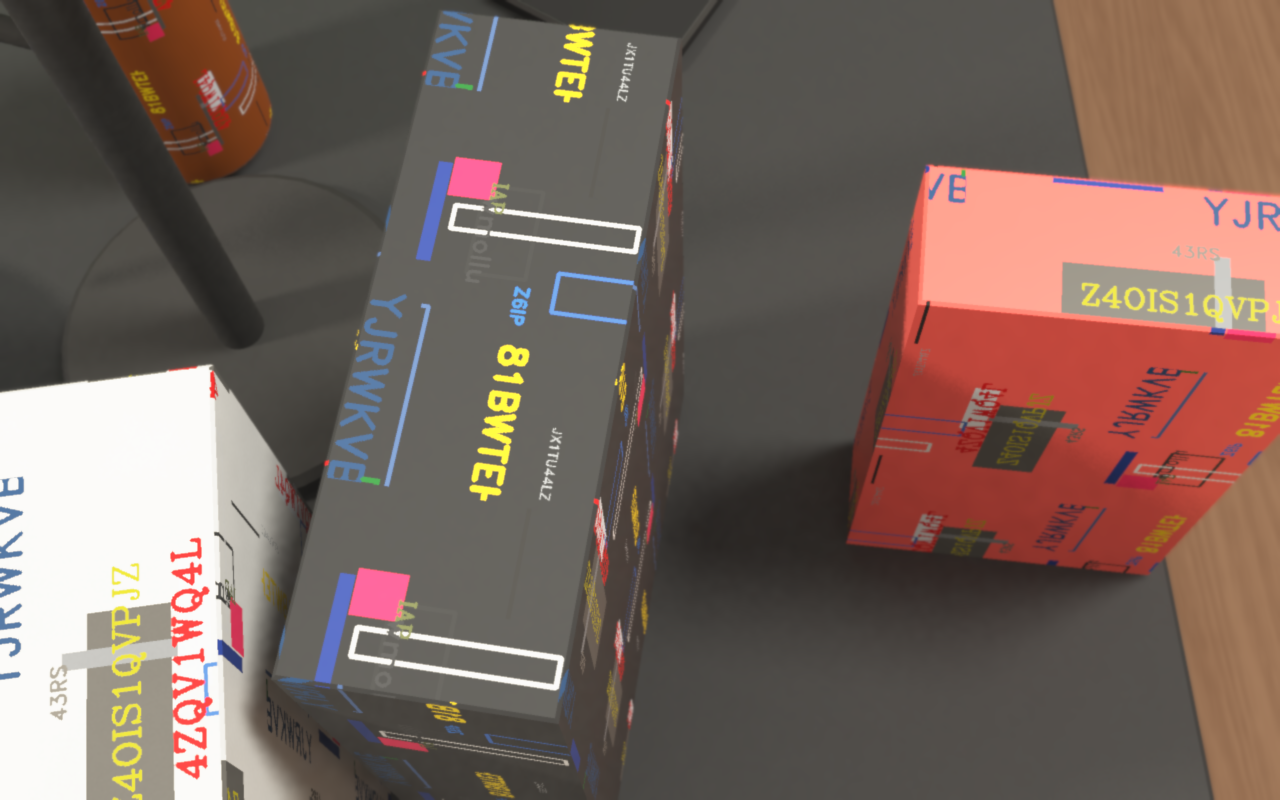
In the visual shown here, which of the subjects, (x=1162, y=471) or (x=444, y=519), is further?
(x=1162, y=471)

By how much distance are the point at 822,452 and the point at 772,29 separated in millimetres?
170

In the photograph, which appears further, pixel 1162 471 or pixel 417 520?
pixel 1162 471

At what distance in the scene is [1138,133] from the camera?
4.968 feet

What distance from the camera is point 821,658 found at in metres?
0.51

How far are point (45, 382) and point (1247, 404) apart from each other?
0.39 meters

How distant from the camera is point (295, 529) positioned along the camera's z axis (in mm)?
402

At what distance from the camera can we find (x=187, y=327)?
543 mm

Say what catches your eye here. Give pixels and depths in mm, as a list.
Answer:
- box [505,424]: 320 mm

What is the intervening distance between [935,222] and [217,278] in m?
0.24

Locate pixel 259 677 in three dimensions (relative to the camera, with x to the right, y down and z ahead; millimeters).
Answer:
(-82, 59, 342)

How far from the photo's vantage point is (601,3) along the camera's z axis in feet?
1.96

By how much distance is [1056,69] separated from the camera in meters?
0.59

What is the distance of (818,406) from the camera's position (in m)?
0.54

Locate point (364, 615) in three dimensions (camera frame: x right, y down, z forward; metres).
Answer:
(-0.053, 0.041, 0.306)

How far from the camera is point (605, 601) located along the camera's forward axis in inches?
14.11

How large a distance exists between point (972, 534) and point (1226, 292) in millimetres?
158

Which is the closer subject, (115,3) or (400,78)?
(115,3)
